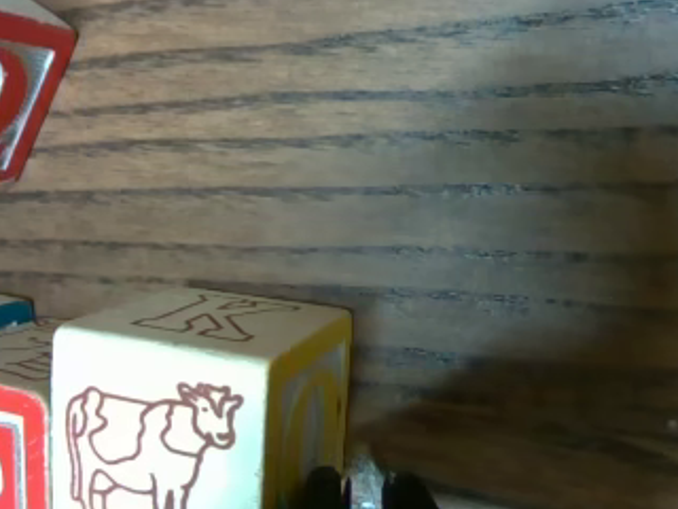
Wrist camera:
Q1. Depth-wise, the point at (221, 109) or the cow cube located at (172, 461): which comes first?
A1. cow cube located at (172, 461)

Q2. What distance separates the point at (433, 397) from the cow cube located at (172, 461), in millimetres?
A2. 39

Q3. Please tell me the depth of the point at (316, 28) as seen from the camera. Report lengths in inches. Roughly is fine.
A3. 4

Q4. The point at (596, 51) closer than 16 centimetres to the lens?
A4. yep

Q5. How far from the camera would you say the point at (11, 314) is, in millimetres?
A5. 124

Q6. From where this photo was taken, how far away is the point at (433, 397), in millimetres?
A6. 103

